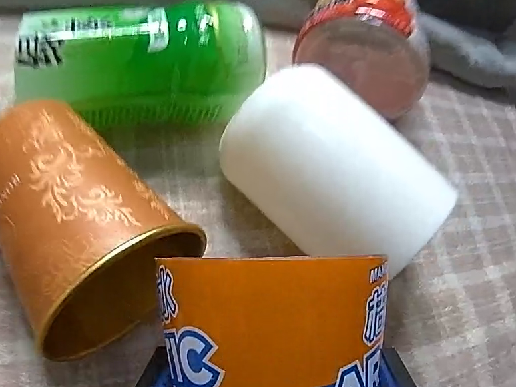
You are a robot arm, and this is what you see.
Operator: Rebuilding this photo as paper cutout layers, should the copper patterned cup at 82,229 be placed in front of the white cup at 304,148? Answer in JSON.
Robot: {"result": "yes"}
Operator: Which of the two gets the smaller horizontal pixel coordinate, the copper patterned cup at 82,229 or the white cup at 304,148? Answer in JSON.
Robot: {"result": "the copper patterned cup"}
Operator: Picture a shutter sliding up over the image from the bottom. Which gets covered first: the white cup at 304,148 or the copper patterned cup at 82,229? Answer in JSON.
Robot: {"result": "the copper patterned cup"}
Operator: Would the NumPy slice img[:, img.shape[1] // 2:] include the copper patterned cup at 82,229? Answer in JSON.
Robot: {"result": "no"}
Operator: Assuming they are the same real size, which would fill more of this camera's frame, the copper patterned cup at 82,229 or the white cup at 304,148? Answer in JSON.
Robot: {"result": "the copper patterned cup"}
